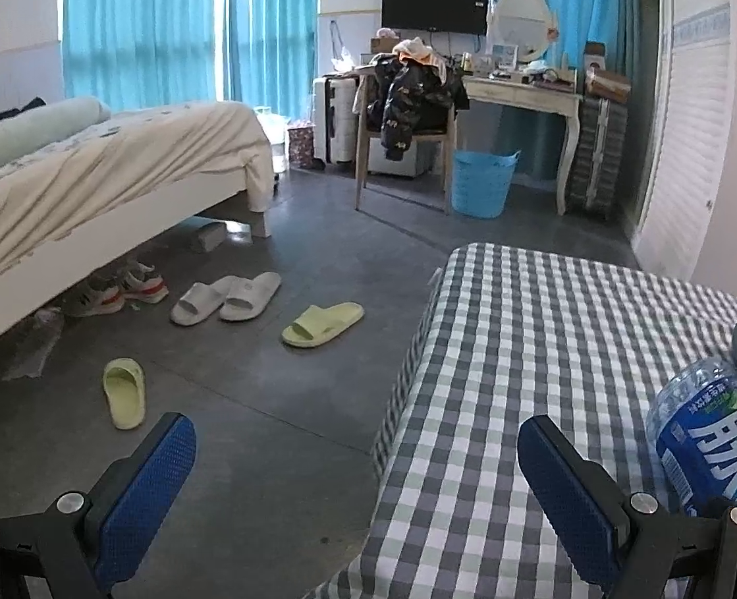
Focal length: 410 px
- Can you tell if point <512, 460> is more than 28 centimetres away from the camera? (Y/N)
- N
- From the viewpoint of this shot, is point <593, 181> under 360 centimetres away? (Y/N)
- Y
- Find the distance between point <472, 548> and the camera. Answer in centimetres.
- about 16.0 centimetres
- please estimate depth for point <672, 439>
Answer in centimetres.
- about 17.0 centimetres
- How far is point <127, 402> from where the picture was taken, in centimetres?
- about 84.1 centimetres
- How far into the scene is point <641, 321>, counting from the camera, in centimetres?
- about 32.4 centimetres
